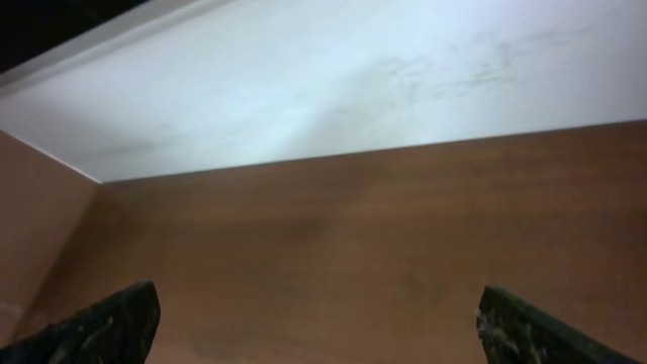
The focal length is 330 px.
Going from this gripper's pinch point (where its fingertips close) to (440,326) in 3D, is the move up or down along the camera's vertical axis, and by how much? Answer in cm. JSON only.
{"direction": "down", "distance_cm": 17.1}

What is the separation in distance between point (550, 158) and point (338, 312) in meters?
0.425

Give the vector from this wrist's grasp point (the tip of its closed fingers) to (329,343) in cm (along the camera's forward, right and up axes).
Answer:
(41.9, 1.4, -22.1)

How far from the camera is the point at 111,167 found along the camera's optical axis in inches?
39.09

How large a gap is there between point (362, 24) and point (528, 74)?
0.250m

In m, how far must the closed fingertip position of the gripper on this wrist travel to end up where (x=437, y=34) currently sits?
0.449

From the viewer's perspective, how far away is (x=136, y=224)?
89.5 centimetres

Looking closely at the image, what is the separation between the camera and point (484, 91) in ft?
1.668

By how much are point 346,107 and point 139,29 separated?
369 millimetres

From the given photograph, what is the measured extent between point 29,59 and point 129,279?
0.528m

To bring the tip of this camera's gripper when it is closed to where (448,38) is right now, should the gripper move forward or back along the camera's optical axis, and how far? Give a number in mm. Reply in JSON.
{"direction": "forward", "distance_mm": 351}

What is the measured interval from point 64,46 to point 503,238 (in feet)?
2.799

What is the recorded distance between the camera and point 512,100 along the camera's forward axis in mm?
514

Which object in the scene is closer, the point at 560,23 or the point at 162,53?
the point at 560,23

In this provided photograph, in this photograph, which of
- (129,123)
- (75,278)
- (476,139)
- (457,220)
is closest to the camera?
(457,220)

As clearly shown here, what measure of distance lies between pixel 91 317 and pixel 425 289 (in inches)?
19.49

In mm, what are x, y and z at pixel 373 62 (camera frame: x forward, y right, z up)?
(500, 81, 181)

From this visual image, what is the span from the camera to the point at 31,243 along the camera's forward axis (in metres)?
0.930

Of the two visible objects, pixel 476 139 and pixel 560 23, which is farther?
pixel 476 139

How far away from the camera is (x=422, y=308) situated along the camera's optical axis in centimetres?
48.5

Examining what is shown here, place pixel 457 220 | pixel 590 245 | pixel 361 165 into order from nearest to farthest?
pixel 590 245
pixel 457 220
pixel 361 165

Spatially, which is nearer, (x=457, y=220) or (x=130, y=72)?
(x=457, y=220)

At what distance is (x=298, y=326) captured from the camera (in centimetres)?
54.9

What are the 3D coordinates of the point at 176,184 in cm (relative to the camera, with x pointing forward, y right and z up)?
(91.7, -40.4, -1.0)

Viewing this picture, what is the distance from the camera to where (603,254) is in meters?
0.429

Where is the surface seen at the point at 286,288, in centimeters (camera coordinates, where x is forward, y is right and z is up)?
(59.8, -6.2, -19.7)

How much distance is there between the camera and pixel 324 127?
656 millimetres
